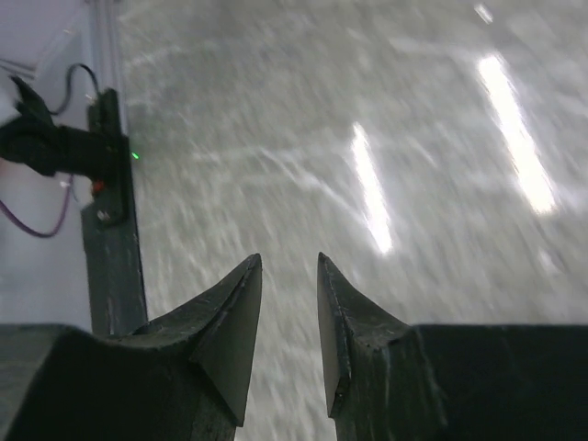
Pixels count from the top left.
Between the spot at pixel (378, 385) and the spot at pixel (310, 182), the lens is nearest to the spot at pixel (378, 385).
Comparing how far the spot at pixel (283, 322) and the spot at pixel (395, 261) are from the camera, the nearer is the spot at pixel (395, 261).
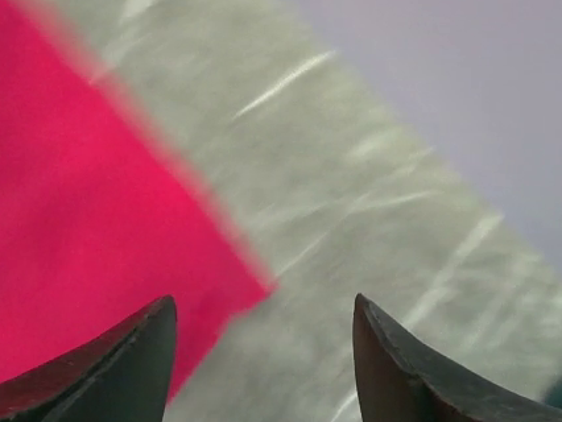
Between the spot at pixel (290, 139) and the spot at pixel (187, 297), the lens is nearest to the spot at pixel (187, 297).
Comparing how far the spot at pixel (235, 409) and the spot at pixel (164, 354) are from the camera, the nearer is the spot at pixel (164, 354).
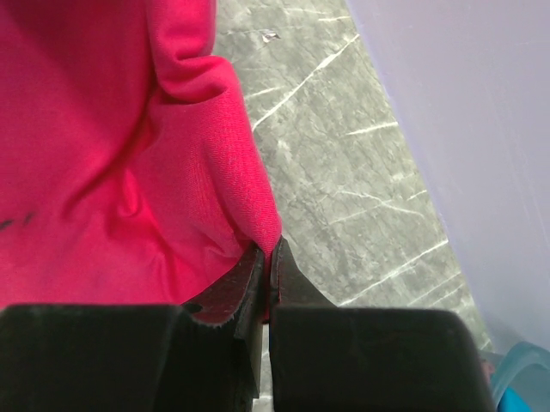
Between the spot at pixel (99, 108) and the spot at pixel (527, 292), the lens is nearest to the spot at pixel (99, 108).
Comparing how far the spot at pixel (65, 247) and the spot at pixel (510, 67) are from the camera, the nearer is the spot at pixel (65, 247).
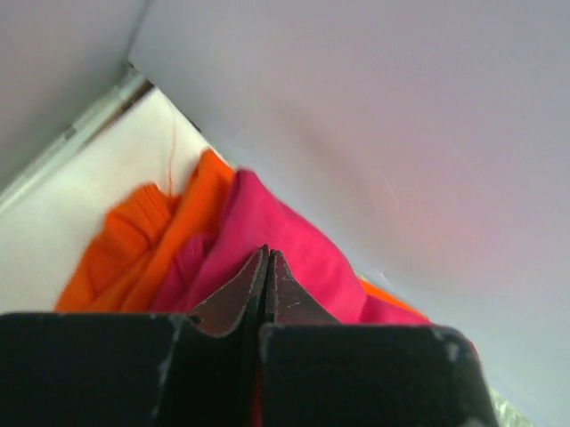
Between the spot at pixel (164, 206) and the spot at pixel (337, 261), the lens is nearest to the spot at pixel (164, 206).
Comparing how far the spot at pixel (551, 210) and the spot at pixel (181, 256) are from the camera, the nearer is the spot at pixel (181, 256).
